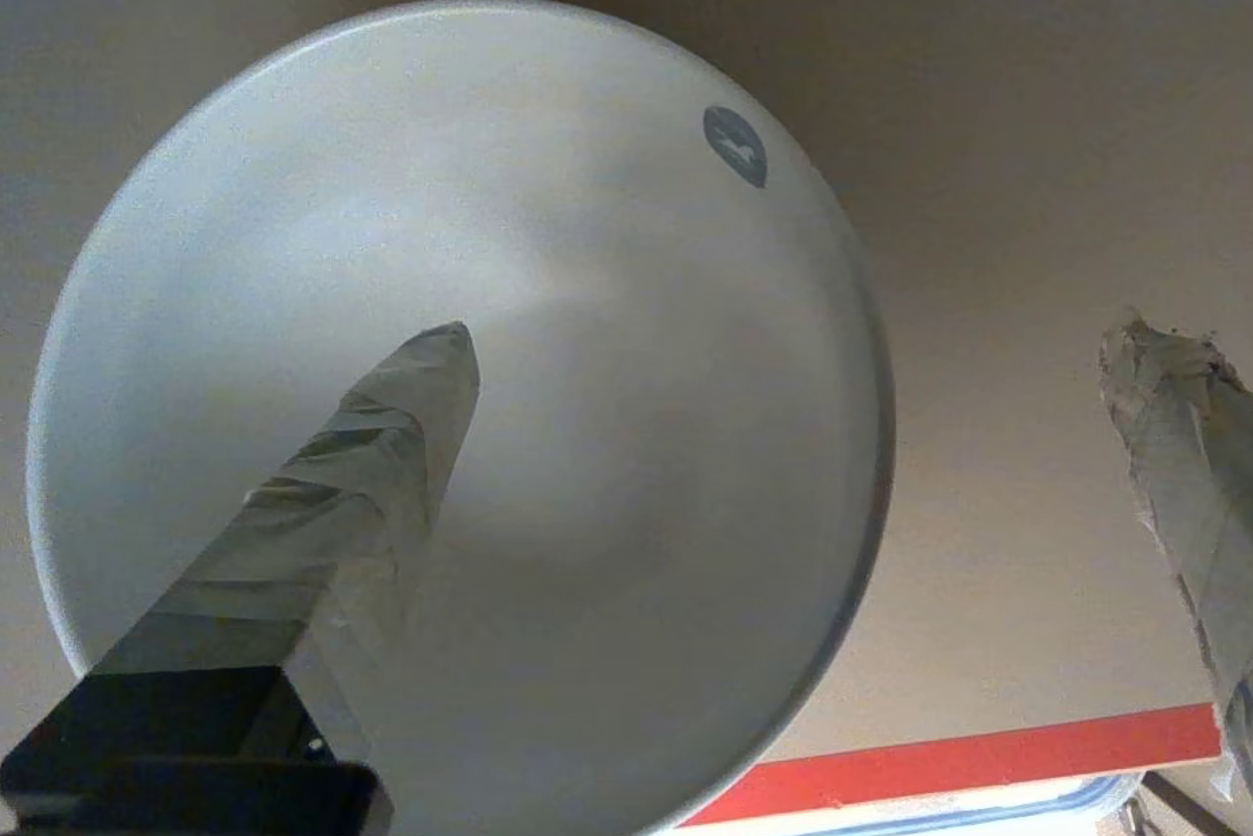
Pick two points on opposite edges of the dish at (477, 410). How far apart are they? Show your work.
Physical size ≈ 11.8 cm
Edge pixels: (97, 224), (859, 597)
Apparent size = sqrt((859 - 97)^2 + (597 - 224)^2) = 848 px
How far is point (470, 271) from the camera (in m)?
0.159
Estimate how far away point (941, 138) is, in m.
0.184
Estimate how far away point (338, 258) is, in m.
0.147
